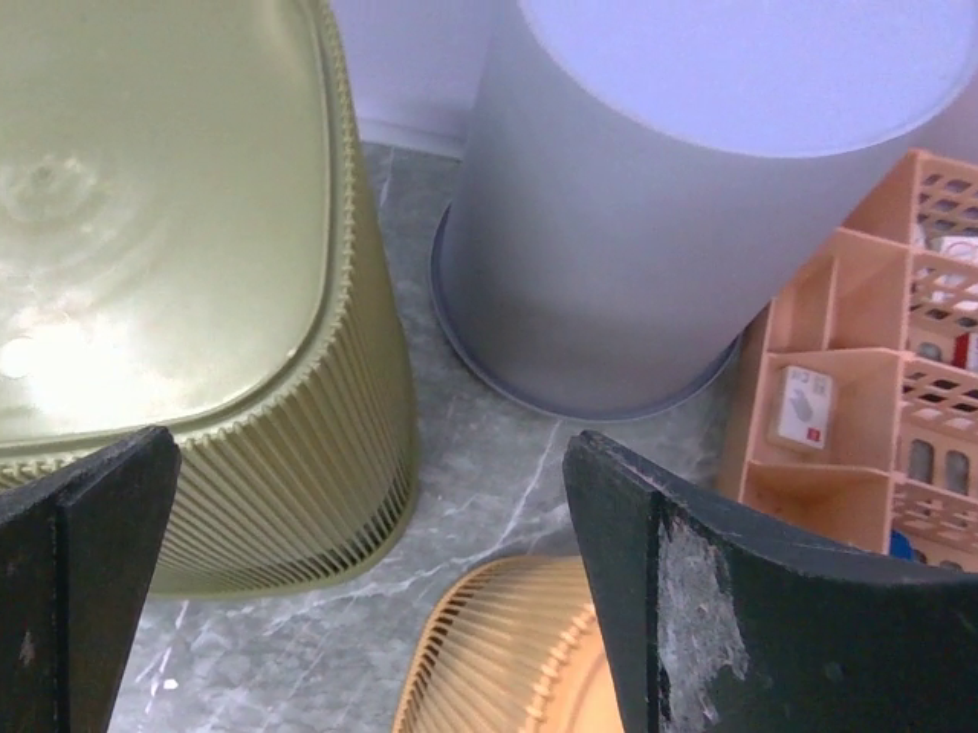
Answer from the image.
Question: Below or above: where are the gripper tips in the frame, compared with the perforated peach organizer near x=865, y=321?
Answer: below

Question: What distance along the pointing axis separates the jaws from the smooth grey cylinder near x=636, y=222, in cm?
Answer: 15.4

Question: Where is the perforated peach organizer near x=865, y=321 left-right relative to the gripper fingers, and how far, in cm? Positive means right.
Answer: 32.9

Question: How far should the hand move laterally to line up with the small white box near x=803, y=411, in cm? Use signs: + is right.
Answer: 27.9

